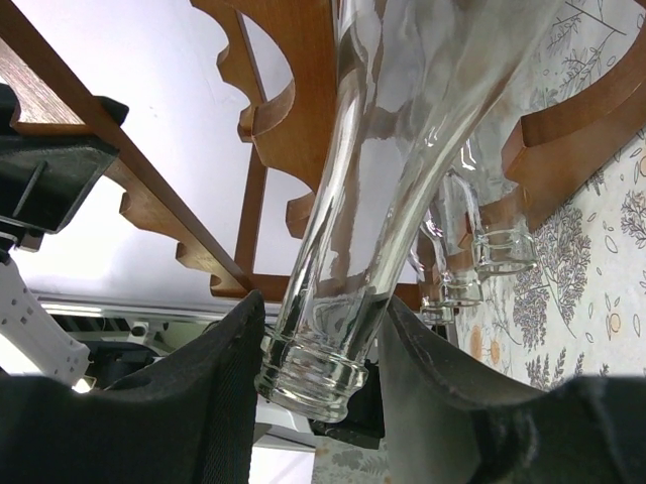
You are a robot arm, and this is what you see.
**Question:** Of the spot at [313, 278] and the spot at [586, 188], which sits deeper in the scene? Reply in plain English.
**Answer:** Of the spot at [313, 278] and the spot at [586, 188], the more distant from the viewpoint is the spot at [586, 188].

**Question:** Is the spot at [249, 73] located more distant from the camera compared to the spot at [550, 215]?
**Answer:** yes

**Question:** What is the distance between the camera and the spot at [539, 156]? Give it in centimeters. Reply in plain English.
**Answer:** The spot at [539, 156] lies at roughly 17.8 cm from the camera.

